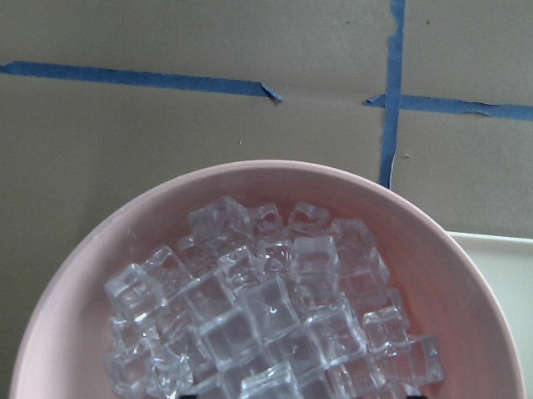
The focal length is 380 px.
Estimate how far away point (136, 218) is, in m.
0.161
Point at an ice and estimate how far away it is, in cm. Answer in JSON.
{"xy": [308, 219], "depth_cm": 20.2}
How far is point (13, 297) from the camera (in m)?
0.252
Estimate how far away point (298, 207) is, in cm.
19.9
